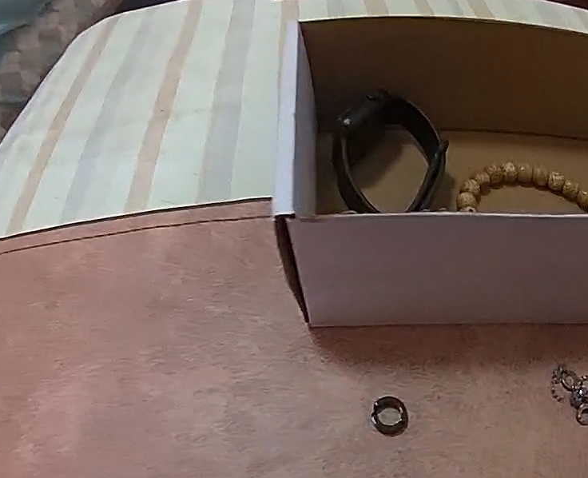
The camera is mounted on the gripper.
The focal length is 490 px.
Could you figure out which of the point at <165, 272> and the point at <218, 139> is farther away?
Options: the point at <165, 272> | the point at <218, 139>
Answer: the point at <218, 139>
how far away is the point at <347, 19> from the camera in this shot
Options: 58cm | 34cm | 97cm | 21cm
Answer: 21cm
How far away from the viewer does the point at <45, 195> sit?
Options: 43cm | 27cm
Answer: 27cm
Work out how far the point at <2, 268> is from the camera's viewpoint.
Options: 42cm | 24cm | 72cm
Answer: 24cm
I need to know: is the point at <18, 295> over 40cm from the camera?
Options: No | Yes
Answer: No
